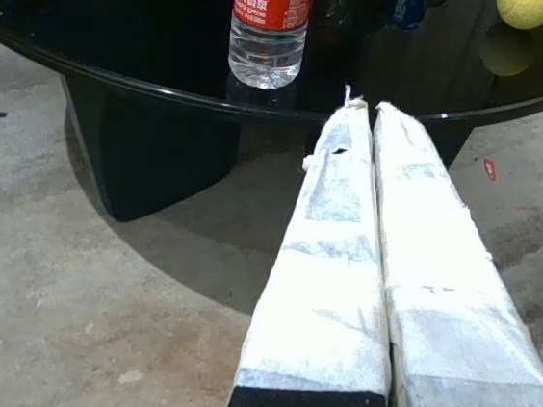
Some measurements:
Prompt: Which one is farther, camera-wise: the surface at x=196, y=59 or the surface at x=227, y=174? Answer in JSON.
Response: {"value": "surface at x=227, y=174"}

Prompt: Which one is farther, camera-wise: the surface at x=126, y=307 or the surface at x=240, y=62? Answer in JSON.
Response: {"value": "surface at x=126, y=307"}

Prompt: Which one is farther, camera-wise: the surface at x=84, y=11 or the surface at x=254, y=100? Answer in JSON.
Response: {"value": "surface at x=84, y=11"}

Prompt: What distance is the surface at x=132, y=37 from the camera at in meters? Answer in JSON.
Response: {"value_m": 0.580}

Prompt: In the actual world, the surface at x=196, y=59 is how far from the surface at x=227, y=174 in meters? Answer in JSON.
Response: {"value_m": 0.524}

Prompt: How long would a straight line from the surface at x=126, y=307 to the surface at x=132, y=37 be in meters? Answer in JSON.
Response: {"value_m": 0.429}

